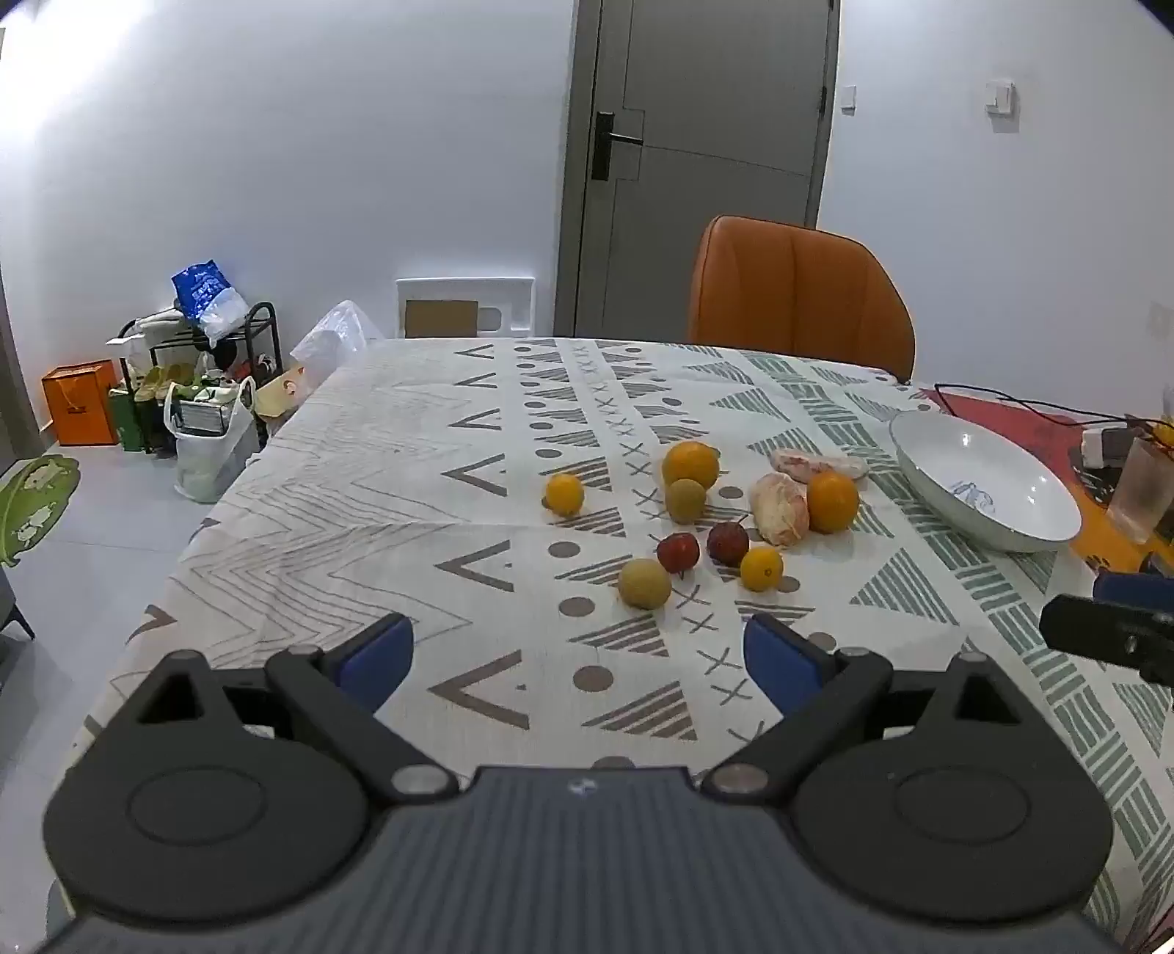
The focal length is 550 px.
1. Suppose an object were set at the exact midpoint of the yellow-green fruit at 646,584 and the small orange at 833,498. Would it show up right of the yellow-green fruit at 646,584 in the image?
Yes.
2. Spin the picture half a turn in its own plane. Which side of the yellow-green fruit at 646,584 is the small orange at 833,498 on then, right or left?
Left.
